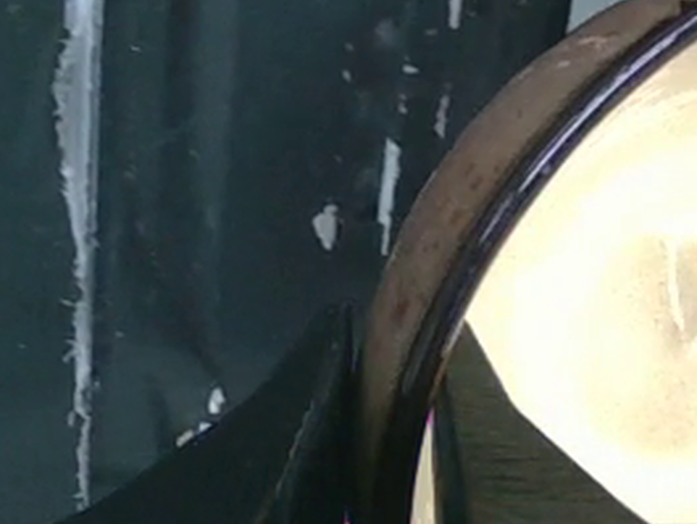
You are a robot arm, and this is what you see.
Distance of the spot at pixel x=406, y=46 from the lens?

18.5 cm

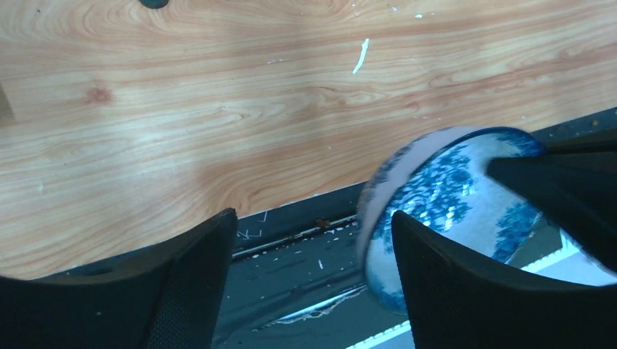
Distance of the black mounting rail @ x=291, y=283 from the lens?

27.7 cm

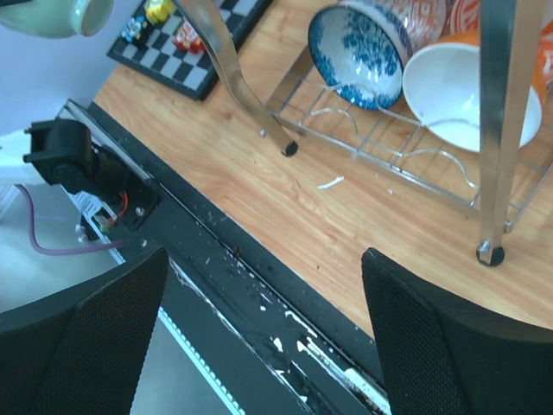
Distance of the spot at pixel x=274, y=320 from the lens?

42.2 cm

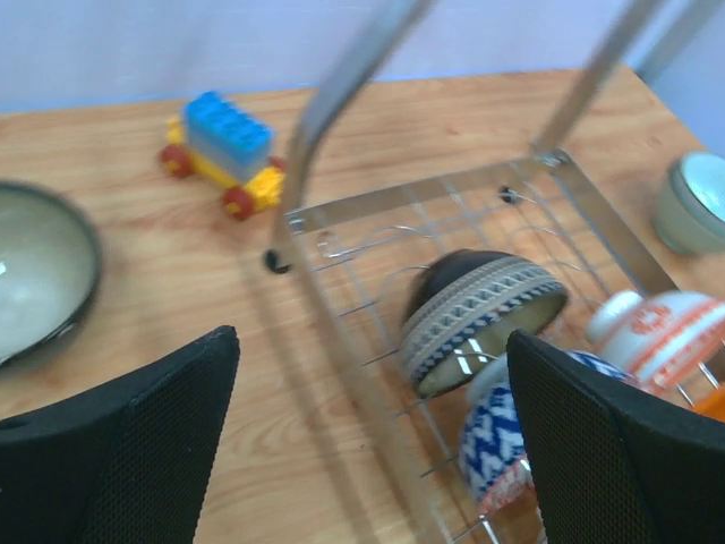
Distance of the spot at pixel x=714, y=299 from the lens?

30.1 cm

